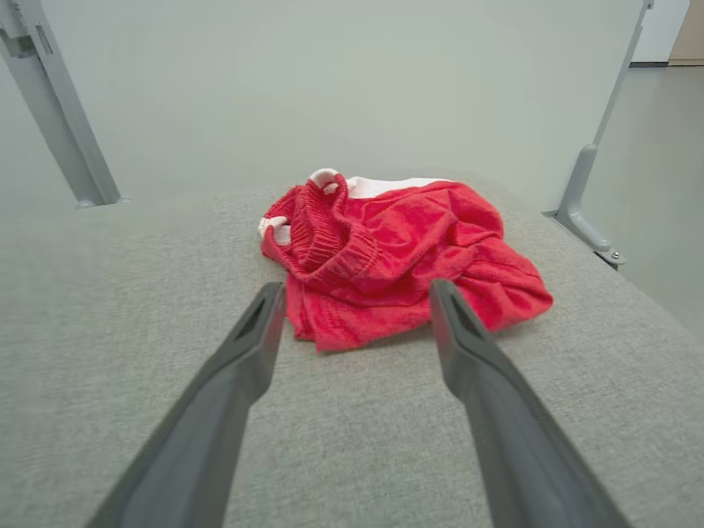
the garment at [399, 257] range from camera: 0.202 metres
farthest of the surface at [211, 507] and the surface at [425, 379]: The surface at [425, 379]
the surface at [597, 45] compared to the surface at [471, 367], nearer: The surface at [471, 367]
